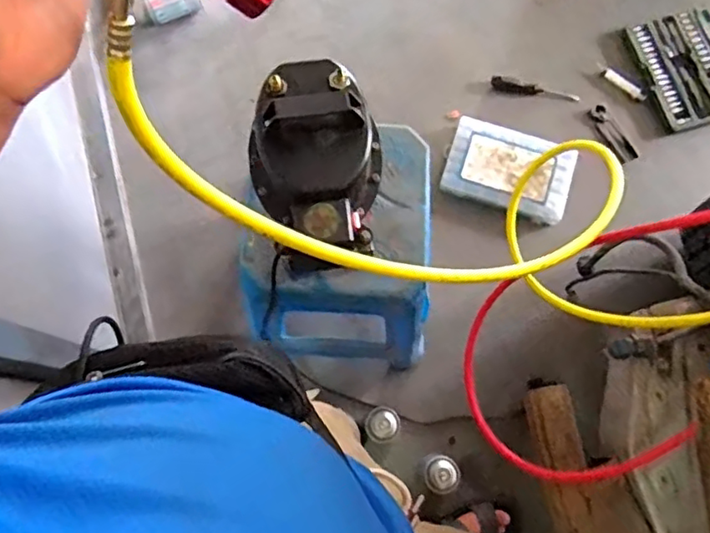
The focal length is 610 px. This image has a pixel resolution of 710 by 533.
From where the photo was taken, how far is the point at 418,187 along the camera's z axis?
0.876 m

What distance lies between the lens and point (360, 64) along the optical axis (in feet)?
5.152

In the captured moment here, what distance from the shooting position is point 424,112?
150.6 centimetres

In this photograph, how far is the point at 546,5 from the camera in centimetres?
157.6

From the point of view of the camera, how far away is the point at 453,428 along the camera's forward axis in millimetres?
1315

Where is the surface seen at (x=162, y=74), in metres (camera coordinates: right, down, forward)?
(-0.470, -0.467, 1.498)

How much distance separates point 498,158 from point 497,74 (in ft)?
0.832

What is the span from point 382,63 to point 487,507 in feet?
3.541

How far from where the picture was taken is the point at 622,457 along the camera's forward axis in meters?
0.788

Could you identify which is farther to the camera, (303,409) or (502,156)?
(502,156)

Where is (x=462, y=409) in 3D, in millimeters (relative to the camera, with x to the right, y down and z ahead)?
(224, 300, 1284)

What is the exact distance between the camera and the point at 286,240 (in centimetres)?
42.5

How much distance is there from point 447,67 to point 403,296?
89.6 centimetres

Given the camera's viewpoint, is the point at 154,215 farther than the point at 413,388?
Yes

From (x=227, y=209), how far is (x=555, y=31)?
1.431 m

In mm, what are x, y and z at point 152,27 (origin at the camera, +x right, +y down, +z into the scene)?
(-510, -600, 1545)

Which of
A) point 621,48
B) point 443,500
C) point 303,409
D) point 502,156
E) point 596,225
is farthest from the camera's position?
point 621,48

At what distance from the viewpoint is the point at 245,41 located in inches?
61.69

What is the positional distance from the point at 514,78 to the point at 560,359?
0.694 metres

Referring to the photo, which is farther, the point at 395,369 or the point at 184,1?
the point at 184,1

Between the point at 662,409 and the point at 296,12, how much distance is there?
1.299 m

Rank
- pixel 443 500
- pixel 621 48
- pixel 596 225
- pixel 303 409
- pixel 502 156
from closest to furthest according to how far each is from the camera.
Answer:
pixel 303 409 < pixel 596 225 < pixel 443 500 < pixel 502 156 < pixel 621 48

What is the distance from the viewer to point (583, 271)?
0.998 metres
